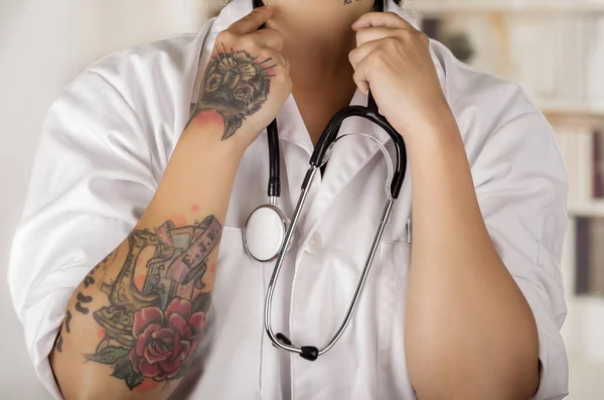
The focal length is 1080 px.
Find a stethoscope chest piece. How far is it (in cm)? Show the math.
Position in the image: (265, 233)
Edge pixels: (259, 260), (271, 206)
Size in the image = sqrt((271 - 259)^2 + (260 - 206)^2) = 55 px
Physical size ≈ 4.5 cm
Depth = focal length * physical size / size in the image = 1080 * 4.5 / 55 = 88.4 cm
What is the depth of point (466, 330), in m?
0.859
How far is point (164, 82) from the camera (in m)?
0.937
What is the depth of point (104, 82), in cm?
92.6
